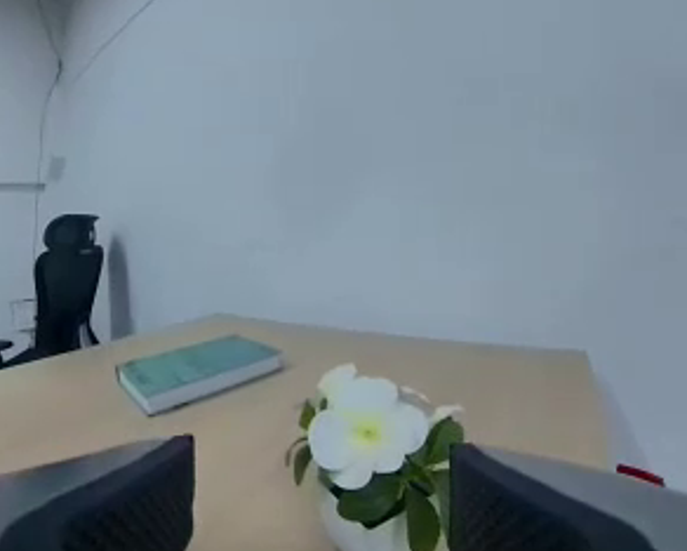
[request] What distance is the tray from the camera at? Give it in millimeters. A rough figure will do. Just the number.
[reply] Not in frame
